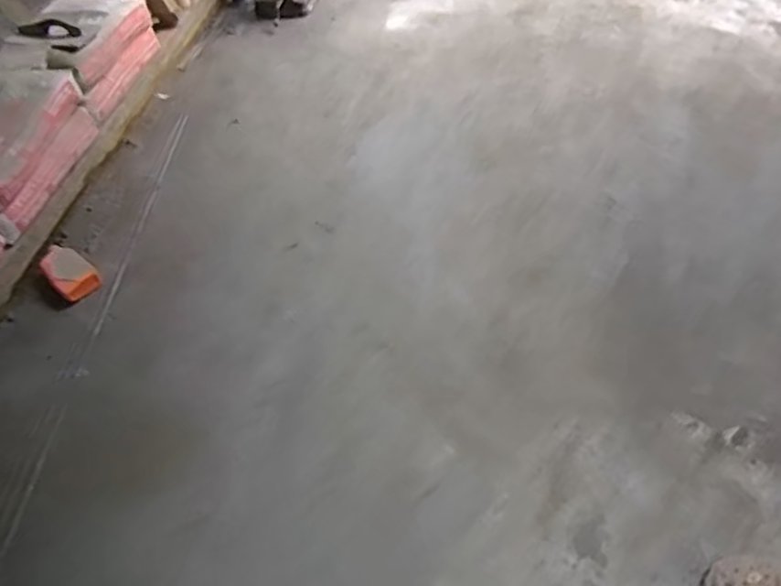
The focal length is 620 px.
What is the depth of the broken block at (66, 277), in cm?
173.7
